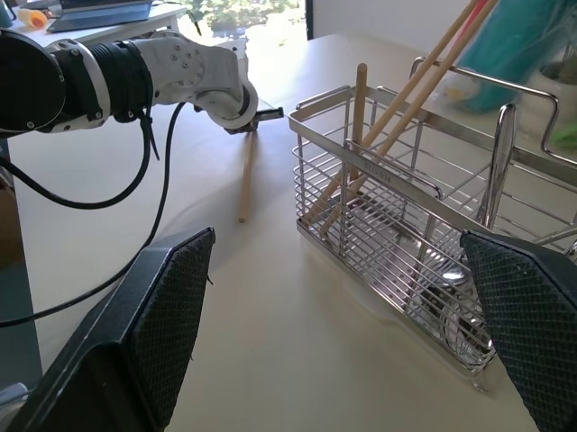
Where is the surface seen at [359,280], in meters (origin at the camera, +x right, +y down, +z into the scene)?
(0.068, 0.058, 0.325)

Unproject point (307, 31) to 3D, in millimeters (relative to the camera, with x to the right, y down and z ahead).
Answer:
(77, -624, 1189)

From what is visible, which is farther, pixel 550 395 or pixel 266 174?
pixel 266 174

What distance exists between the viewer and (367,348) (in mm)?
279

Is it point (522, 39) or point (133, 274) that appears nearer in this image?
point (133, 274)

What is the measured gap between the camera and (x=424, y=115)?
0.28 metres

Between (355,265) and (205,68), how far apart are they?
24.5cm

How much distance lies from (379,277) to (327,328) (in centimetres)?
7.3

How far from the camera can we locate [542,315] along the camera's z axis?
0.07 metres

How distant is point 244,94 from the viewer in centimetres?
42.3

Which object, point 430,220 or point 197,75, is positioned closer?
point 430,220

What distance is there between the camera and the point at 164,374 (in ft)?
0.22

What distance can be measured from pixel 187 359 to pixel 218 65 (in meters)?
0.35

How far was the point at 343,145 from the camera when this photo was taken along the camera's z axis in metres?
0.24

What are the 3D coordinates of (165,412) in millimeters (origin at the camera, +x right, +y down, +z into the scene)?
(-23, 38, 68)

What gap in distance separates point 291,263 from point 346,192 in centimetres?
10.5

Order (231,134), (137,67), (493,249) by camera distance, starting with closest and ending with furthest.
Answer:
(493,249)
(137,67)
(231,134)

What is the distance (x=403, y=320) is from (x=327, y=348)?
68mm

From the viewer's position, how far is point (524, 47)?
18.72 inches

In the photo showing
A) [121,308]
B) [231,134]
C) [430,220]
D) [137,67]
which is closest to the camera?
[121,308]

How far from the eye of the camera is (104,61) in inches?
10.54

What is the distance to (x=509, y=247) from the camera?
0.08 m

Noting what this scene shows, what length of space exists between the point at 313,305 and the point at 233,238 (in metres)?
0.12
